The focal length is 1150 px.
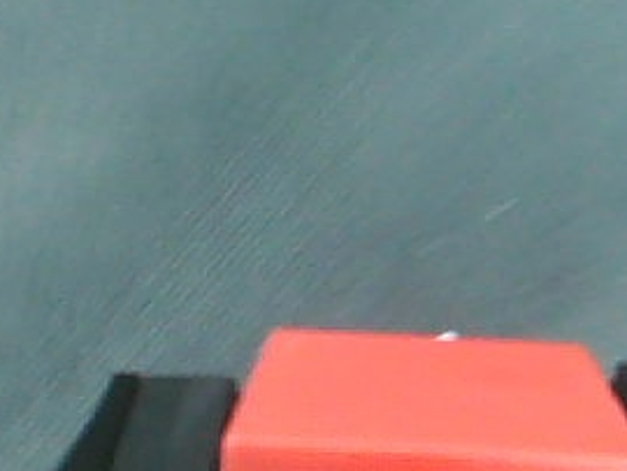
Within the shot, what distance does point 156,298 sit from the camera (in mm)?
278

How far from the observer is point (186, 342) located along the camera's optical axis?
10.85 inches

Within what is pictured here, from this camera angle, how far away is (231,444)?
93 mm

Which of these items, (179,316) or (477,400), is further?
(179,316)

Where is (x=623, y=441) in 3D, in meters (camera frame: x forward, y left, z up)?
(0.099, -0.027, -0.018)

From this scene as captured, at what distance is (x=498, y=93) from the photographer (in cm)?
28.9

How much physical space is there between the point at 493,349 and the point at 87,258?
180 mm

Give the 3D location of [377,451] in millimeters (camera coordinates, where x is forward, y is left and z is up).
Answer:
(92, -5, -17)

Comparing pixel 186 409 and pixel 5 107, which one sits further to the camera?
pixel 5 107

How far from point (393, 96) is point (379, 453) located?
205mm

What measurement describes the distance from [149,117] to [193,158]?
0.051 ft

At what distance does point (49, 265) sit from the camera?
28.0cm

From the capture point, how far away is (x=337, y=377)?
0.347 feet

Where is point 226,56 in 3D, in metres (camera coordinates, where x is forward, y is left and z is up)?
(0.292, 0.022, 0.046)

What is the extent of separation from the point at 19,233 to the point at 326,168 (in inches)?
2.93

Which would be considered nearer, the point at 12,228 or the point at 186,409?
the point at 186,409

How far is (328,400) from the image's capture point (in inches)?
3.95

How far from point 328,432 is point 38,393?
0.629ft

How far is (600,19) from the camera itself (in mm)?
294

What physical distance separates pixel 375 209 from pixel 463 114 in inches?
1.33

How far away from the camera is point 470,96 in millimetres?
289
